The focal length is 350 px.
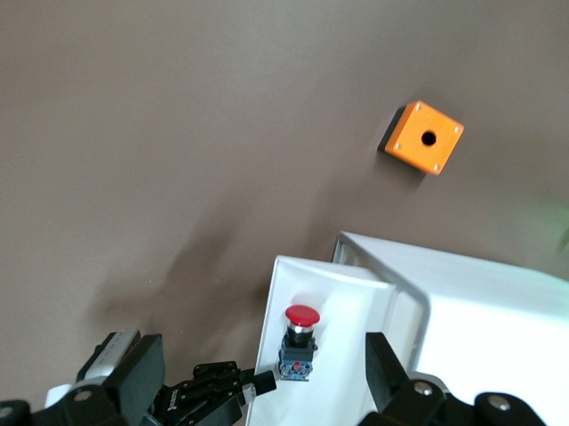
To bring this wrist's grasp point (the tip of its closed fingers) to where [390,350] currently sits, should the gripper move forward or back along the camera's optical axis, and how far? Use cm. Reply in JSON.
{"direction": "back", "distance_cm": 3.3}

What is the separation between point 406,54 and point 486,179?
0.770 ft

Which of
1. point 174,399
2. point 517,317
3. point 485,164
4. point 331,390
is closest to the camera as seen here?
point 517,317

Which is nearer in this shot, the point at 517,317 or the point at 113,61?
the point at 517,317

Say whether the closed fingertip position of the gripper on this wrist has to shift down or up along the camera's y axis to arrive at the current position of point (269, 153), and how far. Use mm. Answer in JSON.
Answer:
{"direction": "up", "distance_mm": 150}

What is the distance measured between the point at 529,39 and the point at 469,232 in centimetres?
30.5

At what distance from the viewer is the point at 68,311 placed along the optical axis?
524 mm

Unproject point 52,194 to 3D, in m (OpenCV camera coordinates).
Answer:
(-0.336, -0.028, 0.490)

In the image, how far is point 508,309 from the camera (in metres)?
0.27

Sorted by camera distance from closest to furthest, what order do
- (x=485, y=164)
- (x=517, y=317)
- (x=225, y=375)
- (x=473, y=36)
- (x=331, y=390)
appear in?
(x=517, y=317) → (x=225, y=375) → (x=331, y=390) → (x=473, y=36) → (x=485, y=164)

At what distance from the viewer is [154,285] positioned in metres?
0.53

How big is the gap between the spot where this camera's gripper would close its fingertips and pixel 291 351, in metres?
0.22

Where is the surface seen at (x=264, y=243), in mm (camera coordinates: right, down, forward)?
(-34, 45, 532)

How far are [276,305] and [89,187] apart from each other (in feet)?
1.07

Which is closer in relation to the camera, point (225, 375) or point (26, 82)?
point (225, 375)

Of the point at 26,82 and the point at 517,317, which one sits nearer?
the point at 517,317

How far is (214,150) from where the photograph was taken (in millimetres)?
500

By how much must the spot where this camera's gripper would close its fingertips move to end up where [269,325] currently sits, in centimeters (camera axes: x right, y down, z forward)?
(-0.8, 6.6, 22.5)

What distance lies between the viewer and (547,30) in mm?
512

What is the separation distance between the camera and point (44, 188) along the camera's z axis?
0.49 m

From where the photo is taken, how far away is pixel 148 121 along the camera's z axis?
1.589ft

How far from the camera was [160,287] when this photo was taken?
0.53 meters

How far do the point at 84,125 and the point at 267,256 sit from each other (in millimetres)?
323

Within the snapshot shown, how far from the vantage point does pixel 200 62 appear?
0.48 metres

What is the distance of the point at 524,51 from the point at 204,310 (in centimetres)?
63.2

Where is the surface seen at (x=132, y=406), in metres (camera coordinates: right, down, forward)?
(-0.054, 0.067, 0.118)

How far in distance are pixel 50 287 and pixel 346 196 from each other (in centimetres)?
47.0
